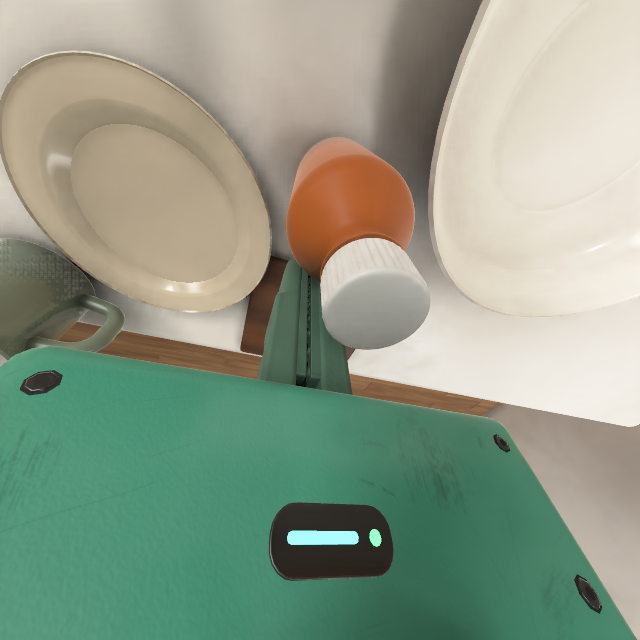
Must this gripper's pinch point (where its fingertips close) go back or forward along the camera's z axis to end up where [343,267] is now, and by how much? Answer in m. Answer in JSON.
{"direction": "back", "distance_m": 0.089}

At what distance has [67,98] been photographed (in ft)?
0.367

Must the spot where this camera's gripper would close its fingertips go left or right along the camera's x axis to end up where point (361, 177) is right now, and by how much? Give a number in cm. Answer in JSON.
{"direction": "right", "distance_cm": 2.3}

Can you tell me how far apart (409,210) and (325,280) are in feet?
0.158

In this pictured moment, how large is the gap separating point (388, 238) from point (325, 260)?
1.8cm

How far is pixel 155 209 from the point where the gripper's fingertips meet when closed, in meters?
0.108

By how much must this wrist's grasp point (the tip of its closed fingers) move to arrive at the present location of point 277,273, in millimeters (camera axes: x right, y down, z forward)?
(-25, -3, 43)

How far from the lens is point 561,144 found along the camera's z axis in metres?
0.134

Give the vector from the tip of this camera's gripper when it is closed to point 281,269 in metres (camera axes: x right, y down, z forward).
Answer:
(-0.021, -0.006, 0.041)

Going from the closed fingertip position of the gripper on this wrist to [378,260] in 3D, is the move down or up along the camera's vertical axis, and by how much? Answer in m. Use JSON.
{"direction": "down", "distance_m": 0.022}

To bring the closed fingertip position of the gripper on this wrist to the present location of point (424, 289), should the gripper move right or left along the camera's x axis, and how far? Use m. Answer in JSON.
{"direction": "right", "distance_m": 0.032}

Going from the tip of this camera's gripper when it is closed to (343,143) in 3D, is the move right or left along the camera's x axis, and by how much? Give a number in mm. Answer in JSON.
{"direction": "right", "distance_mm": 20}

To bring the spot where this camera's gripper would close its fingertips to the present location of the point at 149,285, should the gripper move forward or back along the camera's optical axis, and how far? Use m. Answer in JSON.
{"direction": "forward", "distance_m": 0.044}

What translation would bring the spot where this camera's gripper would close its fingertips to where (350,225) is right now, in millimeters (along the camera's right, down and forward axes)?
(19, 5, -70)

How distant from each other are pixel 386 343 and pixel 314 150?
10.8 centimetres

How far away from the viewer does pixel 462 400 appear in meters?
1.854

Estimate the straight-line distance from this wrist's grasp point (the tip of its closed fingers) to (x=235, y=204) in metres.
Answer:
0.061

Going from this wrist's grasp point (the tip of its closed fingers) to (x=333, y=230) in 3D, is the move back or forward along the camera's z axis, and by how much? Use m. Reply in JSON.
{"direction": "back", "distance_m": 0.068}

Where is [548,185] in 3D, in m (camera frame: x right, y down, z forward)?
(0.147, -0.087, 0.149)

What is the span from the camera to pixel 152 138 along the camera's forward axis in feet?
0.423
